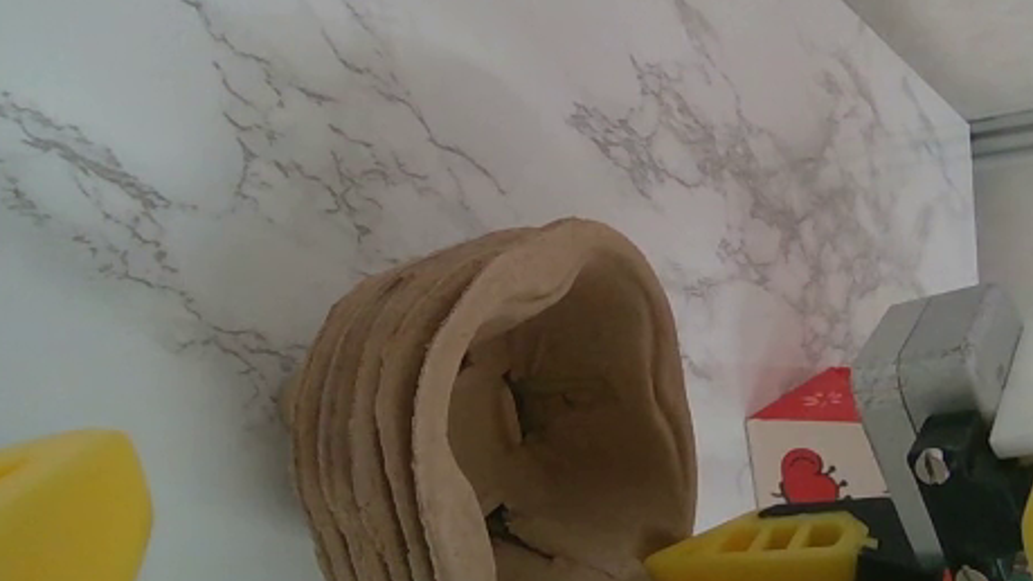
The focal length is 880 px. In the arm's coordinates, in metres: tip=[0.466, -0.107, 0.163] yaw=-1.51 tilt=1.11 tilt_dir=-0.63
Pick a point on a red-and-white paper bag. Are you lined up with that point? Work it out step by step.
Red-and-white paper bag: pixel (809, 451)
Spot straight below the gripper: (31, 448)
Gap right in the image: about 0.317 m
Gap up in the image: about -0.001 m
Image right, in the arm's axes = (cos(yaw), sin(yaw)) = (cos(-1.51), sin(-1.51)) = (0.061, -0.998)
Image up, in the arm's axes = (-sin(yaw), cos(yaw)) = (0.998, 0.061)
Move = gap right * image right + gap up * image up = 0.317 * (0.061, -0.998) + (-0.001) * (0.998, 0.061) = (0.018, -0.316) m
Target = tip + move = (0.466, -0.107) + (0.018, -0.316) = (0.484, -0.423) m
Length of the move = sqrt(0.018^2 + (-0.316)^2) = 0.317 m
Lined up (within 0.02 m)? 0.317 >= 0.02, so no
